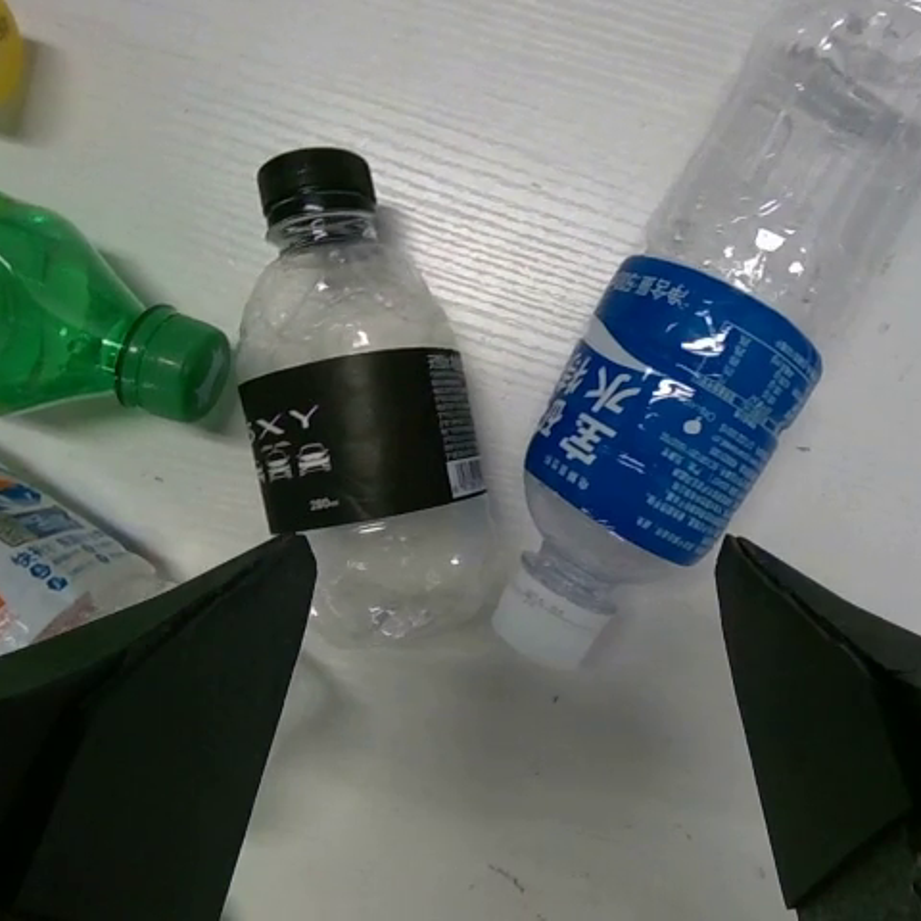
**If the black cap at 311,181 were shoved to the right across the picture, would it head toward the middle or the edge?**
The middle.

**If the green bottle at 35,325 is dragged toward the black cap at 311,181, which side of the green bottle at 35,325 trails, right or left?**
Left.

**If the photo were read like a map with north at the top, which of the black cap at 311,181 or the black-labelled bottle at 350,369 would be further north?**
The black cap.

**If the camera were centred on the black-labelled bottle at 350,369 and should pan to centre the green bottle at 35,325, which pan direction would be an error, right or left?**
Right.

